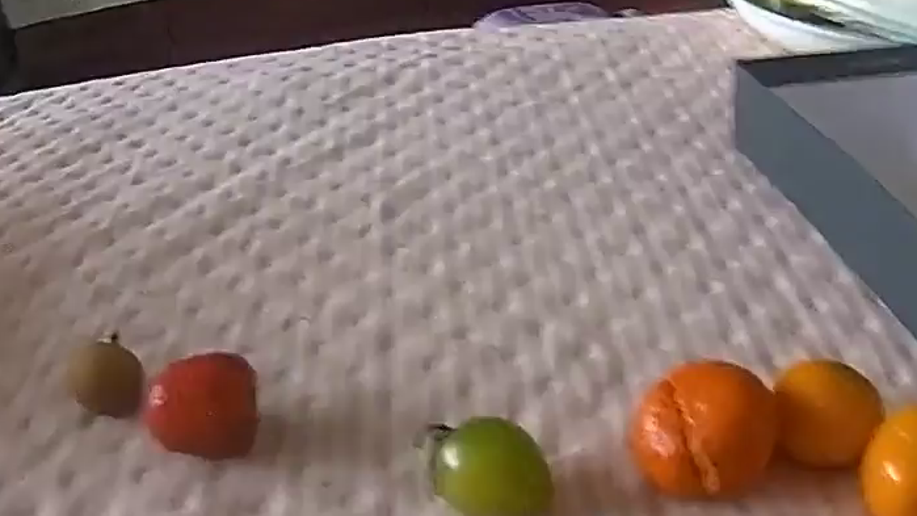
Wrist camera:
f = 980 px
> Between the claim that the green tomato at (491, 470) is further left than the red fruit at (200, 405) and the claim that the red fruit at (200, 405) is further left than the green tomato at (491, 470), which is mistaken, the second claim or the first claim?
the first claim
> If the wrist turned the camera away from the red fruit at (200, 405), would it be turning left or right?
right
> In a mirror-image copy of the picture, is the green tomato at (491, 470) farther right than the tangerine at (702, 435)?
yes
